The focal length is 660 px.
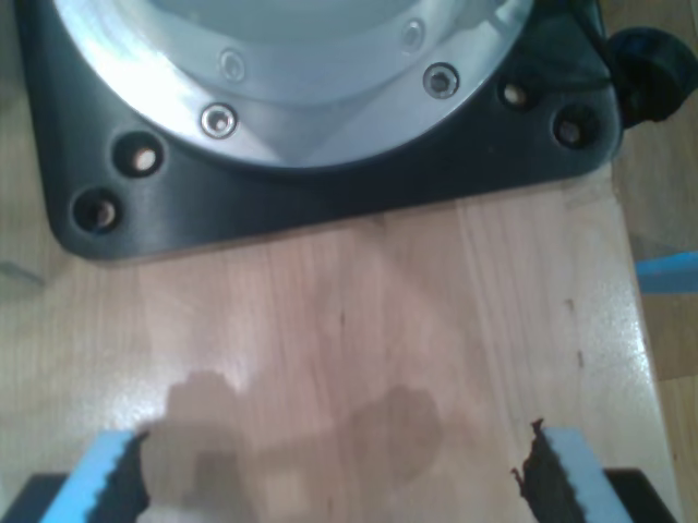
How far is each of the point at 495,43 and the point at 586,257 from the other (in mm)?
61

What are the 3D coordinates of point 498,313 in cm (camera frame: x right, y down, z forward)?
(3.9, 1.2, 17.5)

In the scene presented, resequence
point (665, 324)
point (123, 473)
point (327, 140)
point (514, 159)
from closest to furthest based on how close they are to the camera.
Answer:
1. point (123, 473)
2. point (327, 140)
3. point (514, 159)
4. point (665, 324)

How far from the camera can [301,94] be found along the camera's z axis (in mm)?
124

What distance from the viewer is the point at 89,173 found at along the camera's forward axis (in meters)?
0.17

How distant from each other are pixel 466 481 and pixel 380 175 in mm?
82

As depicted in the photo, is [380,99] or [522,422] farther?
[522,422]

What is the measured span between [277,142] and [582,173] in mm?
80

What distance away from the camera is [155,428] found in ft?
0.56

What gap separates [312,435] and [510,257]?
69 mm

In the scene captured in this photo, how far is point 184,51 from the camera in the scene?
0.388 feet

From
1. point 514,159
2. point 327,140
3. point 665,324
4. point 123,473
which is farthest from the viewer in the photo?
point 665,324

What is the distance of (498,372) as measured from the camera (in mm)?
174

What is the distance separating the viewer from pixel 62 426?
6.68 inches

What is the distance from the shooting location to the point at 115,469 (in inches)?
4.44

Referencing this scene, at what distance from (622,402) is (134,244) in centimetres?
13.2

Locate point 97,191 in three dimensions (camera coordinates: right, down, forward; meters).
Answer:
(-0.064, -0.019, 0.169)

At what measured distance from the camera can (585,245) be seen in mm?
176

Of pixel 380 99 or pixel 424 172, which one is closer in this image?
pixel 380 99

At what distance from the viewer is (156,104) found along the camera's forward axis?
0.504ft

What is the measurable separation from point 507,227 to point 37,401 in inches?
5.07

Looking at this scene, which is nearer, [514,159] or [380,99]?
[380,99]

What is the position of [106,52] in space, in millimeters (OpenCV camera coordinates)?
(-56, -49, 155)
